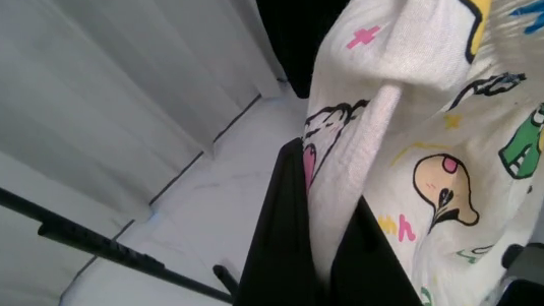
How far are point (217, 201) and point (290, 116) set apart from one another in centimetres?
50.1

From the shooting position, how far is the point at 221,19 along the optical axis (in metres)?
1.321

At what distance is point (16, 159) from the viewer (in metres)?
1.053

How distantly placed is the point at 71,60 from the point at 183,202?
0.705 metres

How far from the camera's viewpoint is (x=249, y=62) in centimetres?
144.1

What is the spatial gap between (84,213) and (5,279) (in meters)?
0.348

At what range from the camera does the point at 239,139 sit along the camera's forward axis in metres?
1.556

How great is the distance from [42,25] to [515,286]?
135.0 centimetres

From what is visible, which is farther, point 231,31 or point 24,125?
point 231,31

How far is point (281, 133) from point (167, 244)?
2.223ft

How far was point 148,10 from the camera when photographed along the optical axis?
3.800ft

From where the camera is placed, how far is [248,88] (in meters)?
1.587

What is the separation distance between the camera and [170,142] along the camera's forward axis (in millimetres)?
1476

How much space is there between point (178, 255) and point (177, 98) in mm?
647

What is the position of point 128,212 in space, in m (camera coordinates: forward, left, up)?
(1.426, 0.615, -0.259)

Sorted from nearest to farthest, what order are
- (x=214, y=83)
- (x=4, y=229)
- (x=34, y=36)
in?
(x=34, y=36) < (x=4, y=229) < (x=214, y=83)

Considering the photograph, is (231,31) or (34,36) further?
(231,31)

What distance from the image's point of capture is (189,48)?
4.391ft

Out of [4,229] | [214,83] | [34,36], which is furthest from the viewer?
[214,83]

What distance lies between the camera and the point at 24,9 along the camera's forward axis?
914mm

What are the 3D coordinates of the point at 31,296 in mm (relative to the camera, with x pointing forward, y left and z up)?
(1326, 969, -578)

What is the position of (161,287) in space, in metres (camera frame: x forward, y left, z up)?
(1.271, 0.426, -0.520)
